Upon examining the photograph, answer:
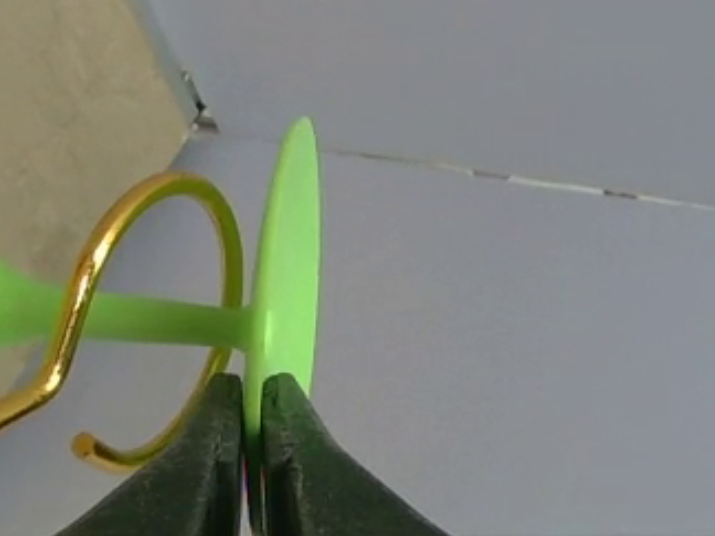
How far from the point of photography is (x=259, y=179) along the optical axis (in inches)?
25.42

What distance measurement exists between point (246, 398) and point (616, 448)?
377 millimetres

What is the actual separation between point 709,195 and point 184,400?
34.2 cm

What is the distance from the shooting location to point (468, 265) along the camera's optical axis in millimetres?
560

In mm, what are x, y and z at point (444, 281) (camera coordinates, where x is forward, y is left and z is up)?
(556, -53, -9)

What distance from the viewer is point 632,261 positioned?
0.539 metres

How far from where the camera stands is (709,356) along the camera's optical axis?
49.0 cm

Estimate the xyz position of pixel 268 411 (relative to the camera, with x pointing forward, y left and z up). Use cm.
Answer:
(12.1, 1.3, -2.0)

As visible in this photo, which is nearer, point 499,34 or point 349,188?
point 499,34

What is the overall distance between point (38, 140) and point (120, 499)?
1.482 ft

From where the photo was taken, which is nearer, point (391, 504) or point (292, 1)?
point (391, 504)

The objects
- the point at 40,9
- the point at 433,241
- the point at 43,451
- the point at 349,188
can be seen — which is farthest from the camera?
the point at 349,188

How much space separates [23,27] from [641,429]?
401mm

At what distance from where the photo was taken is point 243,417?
0.397 feet

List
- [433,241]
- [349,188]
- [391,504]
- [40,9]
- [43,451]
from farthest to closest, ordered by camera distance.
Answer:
[349,188], [433,241], [43,451], [40,9], [391,504]

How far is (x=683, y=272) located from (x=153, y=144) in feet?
1.150

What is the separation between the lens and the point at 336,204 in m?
0.614

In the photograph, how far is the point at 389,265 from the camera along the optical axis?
572 millimetres

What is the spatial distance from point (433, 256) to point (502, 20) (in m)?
0.153

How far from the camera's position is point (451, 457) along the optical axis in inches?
18.88

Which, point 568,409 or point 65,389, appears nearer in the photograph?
point 568,409

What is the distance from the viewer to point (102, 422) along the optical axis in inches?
20.84

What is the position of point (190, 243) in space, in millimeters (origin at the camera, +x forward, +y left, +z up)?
(611, 120, 17)
